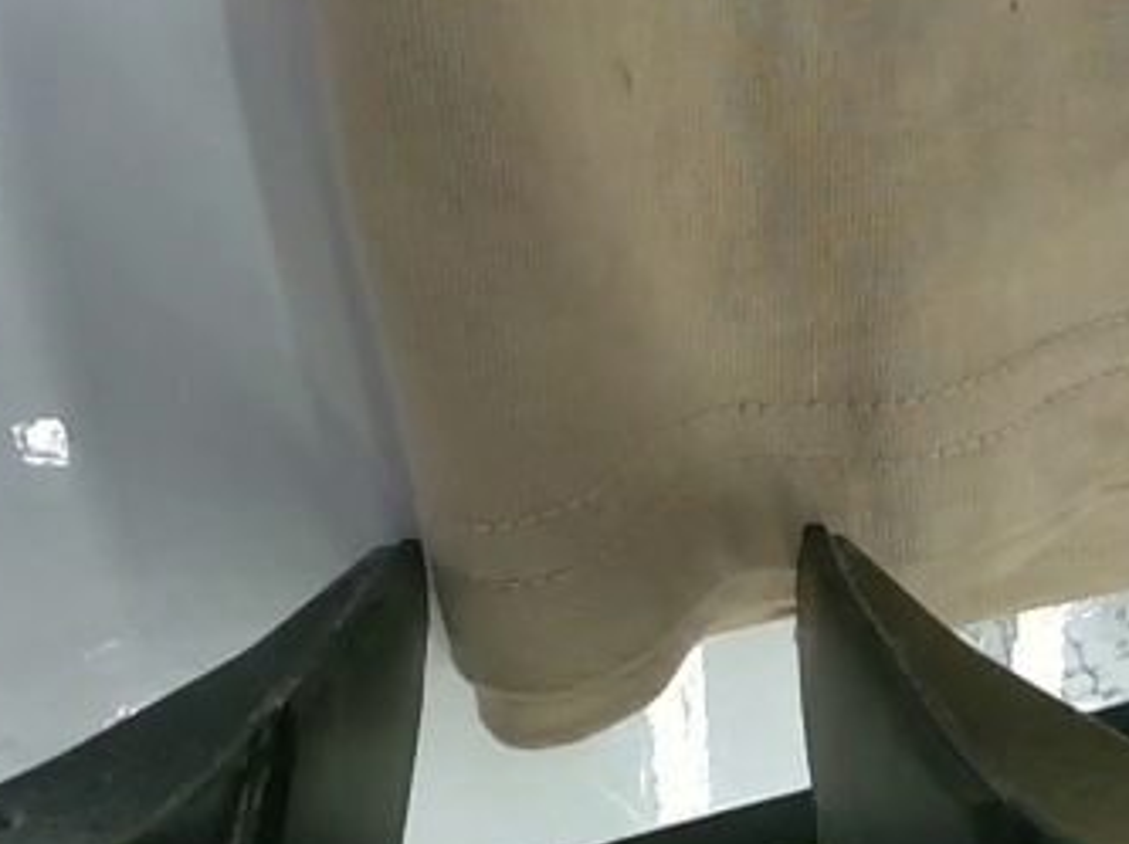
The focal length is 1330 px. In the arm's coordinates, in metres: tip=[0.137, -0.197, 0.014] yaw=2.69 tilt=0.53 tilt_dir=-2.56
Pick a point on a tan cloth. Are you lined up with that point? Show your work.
Tan cloth: at (1025, 89)
Spot straight below the gripper: (603, 574)
Error right in the picture ≈ 0.045 m
Error up in the picture ≈ 0.052 m
Picture right, in the arm's axes = (cos(yaw), sin(yaw)) = (cos(2.69), sin(2.69)) = (-0.900, 0.436)
Picture up, in the arm's axes = (-sin(yaw), cos(yaw)) = (-0.436, -0.900)
Move = error right · picture right + error up · picture up = 0.045 · (-0.900, 0.436) + 0.052 · (-0.436, -0.900) = (-0.063, -0.027) m
Goal = tip + move = (0.137, -0.197) + (-0.063, -0.027) = (0.074, -0.224) m
Length of the move = √((-0.063)² + (-0.027)²) = 0.069 m
Lined up (within 0.02 m)? 0.069 ≥ 0.02, so no
